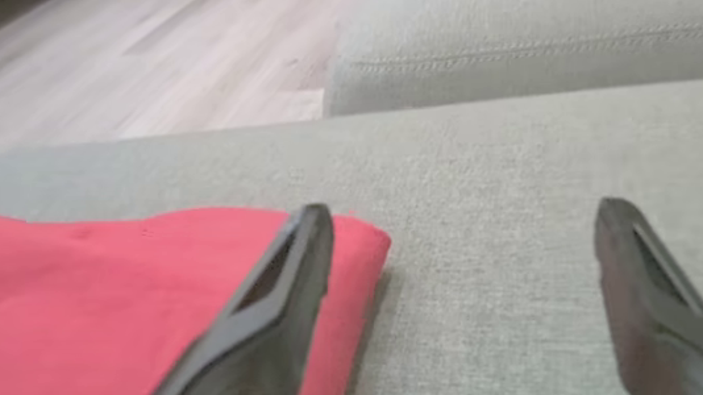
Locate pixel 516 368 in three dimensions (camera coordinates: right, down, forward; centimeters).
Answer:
(4.9, 5.1, 19.1)

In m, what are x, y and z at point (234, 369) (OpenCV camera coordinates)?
(-0.014, 0.021, 0.082)

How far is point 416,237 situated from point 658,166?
0.106 metres

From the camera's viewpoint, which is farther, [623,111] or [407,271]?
[623,111]

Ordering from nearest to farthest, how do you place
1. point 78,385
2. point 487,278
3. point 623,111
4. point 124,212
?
1. point 78,385
2. point 487,278
3. point 623,111
4. point 124,212

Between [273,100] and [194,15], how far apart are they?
766 mm

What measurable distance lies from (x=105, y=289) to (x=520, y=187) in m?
0.157

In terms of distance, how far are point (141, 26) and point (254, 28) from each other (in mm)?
457

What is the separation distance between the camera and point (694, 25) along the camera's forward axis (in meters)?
0.440

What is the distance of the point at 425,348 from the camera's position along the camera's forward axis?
20.7 centimetres

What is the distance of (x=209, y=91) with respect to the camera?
1.453m

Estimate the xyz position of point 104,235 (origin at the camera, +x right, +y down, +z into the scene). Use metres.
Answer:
(-0.087, 0.013, 0.250)

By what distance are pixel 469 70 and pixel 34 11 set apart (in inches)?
94.75

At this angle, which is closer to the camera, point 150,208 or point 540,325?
point 540,325

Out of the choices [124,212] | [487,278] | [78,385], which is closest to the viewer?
[78,385]

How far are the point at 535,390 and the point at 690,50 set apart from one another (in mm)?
362

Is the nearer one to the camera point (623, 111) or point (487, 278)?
point (487, 278)

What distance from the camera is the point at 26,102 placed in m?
1.693

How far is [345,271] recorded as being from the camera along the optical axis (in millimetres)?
216

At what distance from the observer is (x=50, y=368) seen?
0.654 feet

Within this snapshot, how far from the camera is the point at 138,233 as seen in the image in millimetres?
245

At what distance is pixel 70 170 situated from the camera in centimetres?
42.3

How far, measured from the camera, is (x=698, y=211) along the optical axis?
22.4 cm
